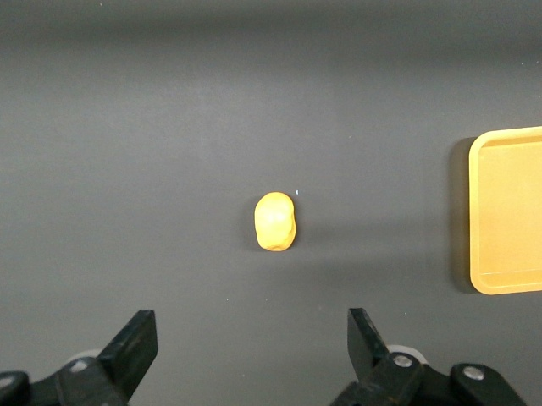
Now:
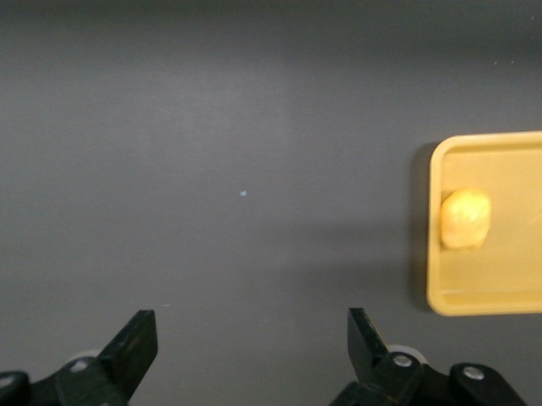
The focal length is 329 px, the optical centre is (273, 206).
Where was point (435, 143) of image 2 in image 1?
[471, 138]
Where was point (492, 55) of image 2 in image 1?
[519, 56]
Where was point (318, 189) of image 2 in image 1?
[366, 185]
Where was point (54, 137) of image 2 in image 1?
[122, 150]
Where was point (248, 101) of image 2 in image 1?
[299, 109]
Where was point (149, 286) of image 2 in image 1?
[213, 283]
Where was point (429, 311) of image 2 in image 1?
[472, 292]
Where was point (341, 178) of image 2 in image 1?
[386, 174]
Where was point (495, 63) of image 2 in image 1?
[523, 63]
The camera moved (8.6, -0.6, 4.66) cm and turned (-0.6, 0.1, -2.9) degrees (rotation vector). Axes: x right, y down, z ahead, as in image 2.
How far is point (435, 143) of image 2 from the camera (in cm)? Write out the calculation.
Match in image 1: (471, 138)
Lens distortion: small
Corrected for the turn = (471, 138) rotated by (0.6, -0.1, 2.9) degrees = (474, 145)
Parallax in x = 474 - 435 = 39 px
Pixels from centre = 474 - 273 = 201 px
Depth = (focal length × move right - pixels from centre × move ahead) / parallax = (329 × 8.6 - 201 × 4.66) / 39 = (2829.4 - 936.66) / 39 = 1892.74 / 39 = 48.5 cm
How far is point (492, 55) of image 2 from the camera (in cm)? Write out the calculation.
Match in image 1: (519, 56)
Lens distortion: small
Corrected for the turn = (519, 56) rotated by (0.6, -0.1, 2.9) degrees = (527, 65)
Parallax in x = 527 - 492 = 35 px
Pixels from centre = 527 - 273 = 254 px
Depth = (focal length × move right - pixels from centre × move ahead) / parallax = (329 × 8.6 - 254 × 4.66) / 35 = (2829.4 - 1183.64) / 35 = 1645.76 / 35 = 47.0 cm
